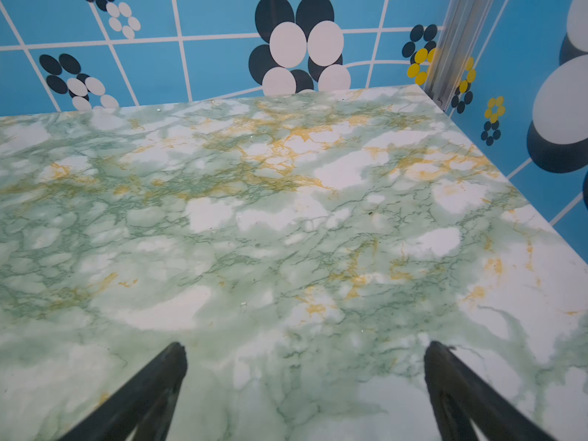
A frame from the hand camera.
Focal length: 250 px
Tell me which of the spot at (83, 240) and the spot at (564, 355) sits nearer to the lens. spot at (564, 355)
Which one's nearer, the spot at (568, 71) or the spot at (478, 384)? spot at (478, 384)
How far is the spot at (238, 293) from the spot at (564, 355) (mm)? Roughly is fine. 217
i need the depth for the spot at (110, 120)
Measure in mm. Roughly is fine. 347
